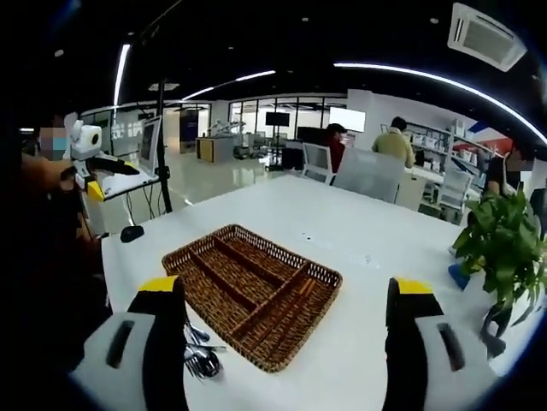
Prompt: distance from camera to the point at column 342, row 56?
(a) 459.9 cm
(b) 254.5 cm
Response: (b) 254.5 cm

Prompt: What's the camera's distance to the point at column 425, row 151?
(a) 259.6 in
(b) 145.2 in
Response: (b) 145.2 in

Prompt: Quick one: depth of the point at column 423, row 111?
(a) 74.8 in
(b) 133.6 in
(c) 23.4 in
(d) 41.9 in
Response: (b) 133.6 in

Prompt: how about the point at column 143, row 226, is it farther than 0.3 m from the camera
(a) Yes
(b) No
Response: (a) Yes

